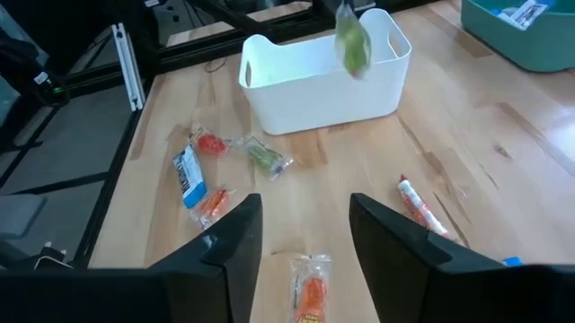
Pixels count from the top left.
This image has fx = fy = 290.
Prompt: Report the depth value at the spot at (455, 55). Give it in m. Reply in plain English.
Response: The estimated depth of the spot at (455, 55) from the camera is 0.419 m.

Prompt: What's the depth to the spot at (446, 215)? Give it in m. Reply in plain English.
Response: The estimated depth of the spot at (446, 215) from the camera is 0.261 m.

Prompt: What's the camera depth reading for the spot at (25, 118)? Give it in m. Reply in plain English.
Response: The spot at (25, 118) has a depth from the camera of 2.469 m.

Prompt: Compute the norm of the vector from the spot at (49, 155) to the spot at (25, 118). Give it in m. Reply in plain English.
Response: The segment joining the spot at (49, 155) and the spot at (25, 118) has a length of 0.749 m.

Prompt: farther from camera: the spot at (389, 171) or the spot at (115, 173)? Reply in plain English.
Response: Looking at the spot at (389, 171) and the spot at (115, 173), the one further back is the spot at (115, 173).

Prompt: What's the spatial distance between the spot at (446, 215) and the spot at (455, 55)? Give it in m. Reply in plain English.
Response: The distance separating the spot at (446, 215) and the spot at (455, 55) is roughly 0.275 m.

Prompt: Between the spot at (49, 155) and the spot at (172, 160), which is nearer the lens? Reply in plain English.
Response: Depth-wise, of the spot at (172, 160) and the spot at (49, 155), the nearer is the spot at (172, 160).

